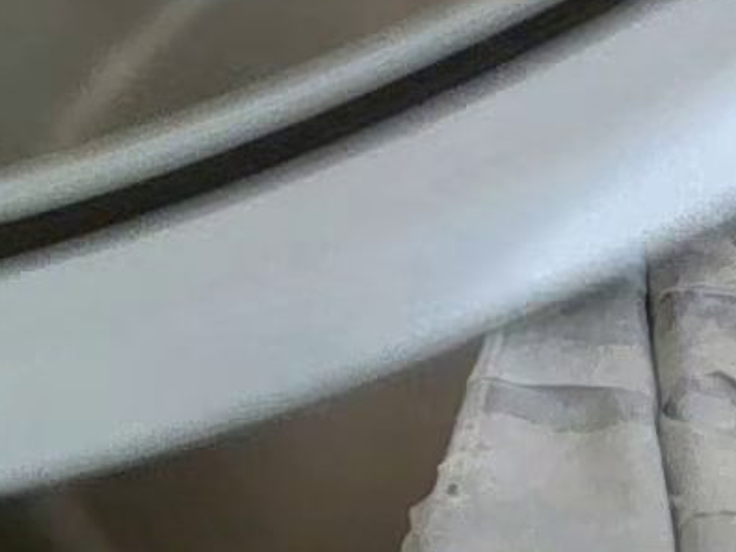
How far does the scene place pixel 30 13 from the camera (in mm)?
359

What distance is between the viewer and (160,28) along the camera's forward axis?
0.393 meters

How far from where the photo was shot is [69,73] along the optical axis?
375 millimetres

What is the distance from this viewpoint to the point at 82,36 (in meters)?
0.376
